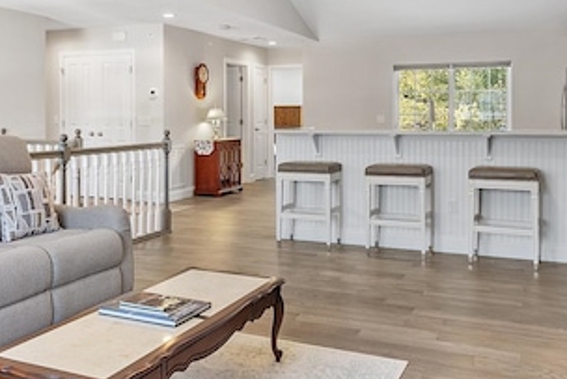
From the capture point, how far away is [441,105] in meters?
9.18

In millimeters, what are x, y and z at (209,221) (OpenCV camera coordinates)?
(-820, 332, 6746)

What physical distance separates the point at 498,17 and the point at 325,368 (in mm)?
6613

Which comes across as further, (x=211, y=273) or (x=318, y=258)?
(x=318, y=258)

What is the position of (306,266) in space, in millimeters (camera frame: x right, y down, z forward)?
(181, 585, 4851)

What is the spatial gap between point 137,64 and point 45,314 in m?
5.36

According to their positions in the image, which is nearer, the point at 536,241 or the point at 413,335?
the point at 413,335

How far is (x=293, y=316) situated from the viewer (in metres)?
3.67

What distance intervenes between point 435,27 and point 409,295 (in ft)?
18.4

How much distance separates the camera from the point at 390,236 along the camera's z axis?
216 inches

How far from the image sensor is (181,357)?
215 cm

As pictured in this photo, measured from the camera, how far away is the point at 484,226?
15.8ft

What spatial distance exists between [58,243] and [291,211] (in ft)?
8.48

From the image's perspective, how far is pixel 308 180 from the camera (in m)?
5.38

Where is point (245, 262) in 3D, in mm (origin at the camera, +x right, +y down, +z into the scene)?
(-315, 576, 5006)

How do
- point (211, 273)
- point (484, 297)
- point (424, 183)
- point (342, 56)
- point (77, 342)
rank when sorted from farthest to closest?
point (342, 56), point (424, 183), point (484, 297), point (211, 273), point (77, 342)

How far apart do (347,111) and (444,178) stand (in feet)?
14.2

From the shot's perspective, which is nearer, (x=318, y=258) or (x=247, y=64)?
(x=318, y=258)

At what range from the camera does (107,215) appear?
12.5 feet

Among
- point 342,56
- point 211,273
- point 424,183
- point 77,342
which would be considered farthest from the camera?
point 342,56

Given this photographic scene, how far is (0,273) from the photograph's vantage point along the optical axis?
9.63ft

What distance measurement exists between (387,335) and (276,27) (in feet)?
17.5

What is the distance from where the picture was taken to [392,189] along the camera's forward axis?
5420 mm
